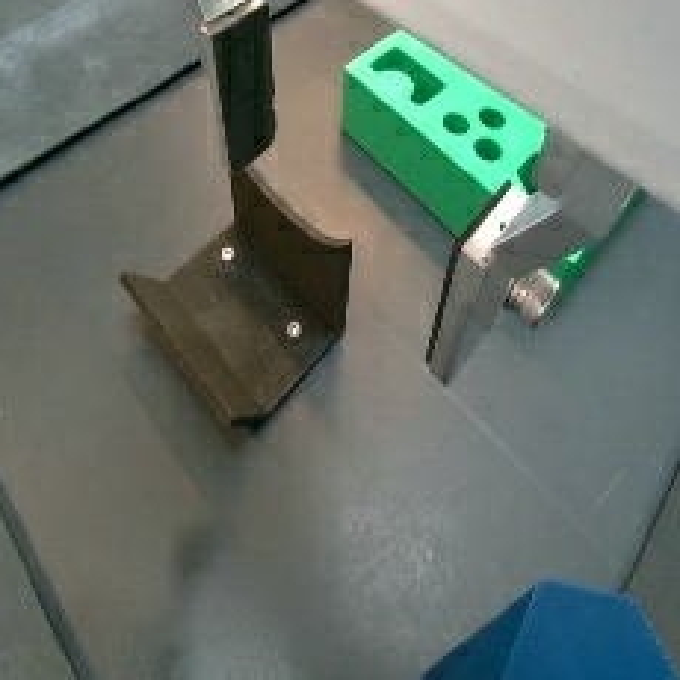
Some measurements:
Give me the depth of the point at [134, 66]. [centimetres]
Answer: Approx. 44.0 cm
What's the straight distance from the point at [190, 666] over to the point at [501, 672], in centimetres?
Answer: Approx. 18.4 cm
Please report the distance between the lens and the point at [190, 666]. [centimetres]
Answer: Approx. 24.6 cm
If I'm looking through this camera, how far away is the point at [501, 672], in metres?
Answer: Approx. 0.127 m
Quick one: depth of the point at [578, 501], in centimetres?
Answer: Approx. 30.1 cm
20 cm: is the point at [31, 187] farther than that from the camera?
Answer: Yes
